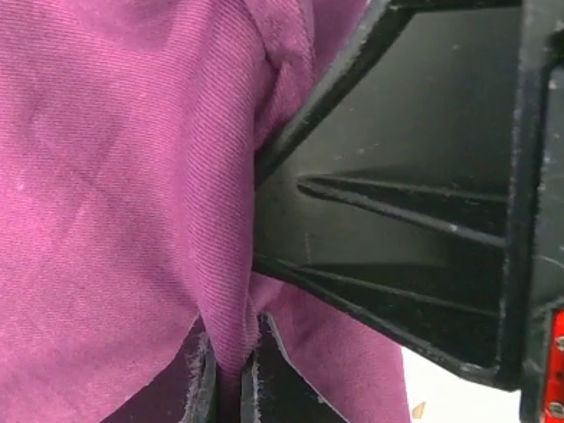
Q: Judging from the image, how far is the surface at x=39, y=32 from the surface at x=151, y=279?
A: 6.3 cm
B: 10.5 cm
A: A
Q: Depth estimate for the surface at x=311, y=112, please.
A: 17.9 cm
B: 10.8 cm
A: B
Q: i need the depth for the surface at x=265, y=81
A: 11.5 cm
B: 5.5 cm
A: A
